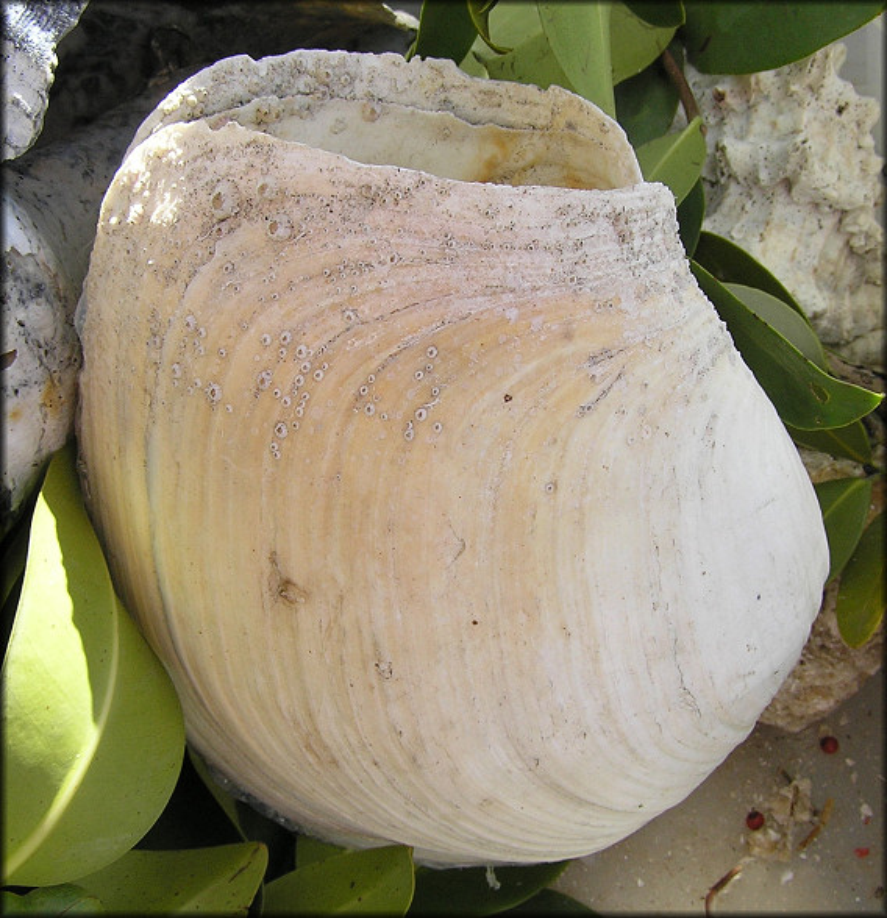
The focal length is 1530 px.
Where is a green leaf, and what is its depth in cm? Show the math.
Position in the image: (181, 881)
Edge pixels: (78, 884), (263, 873)
Size in pixels = √((263 − 78)² + (884 − 873)²) = 185 px
True size ≈ 3.4 cm
Depth = focal length × true size / size in pixels = 1530 × 3.4 / 185 = 28.1 cm
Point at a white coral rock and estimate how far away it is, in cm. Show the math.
Position in the image: (803, 191)
Edge pixels: (759, 75), (872, 366)
Size in pixels = √((872 − 759)² + (366 − 75)²) = 312 px
True size ≈ 7.0 cm
Depth = focal length × true size / size in pixels = 1530 × 7.0 / 312 = 34.3 cm
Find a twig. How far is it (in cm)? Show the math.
Position in the image: (681, 86)
Edge pixels: (664, 50), (703, 133)
Size in pixels = √((703 − 664)² + (133 − 50)²) = 92 px
True size ≈ 2.0 cm
Depth = focal length × true size / size in pixels = 1530 × 2.0 / 92 = 33.3 cm
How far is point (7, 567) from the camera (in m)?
0.286
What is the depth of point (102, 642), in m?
0.263
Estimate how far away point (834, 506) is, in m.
0.329
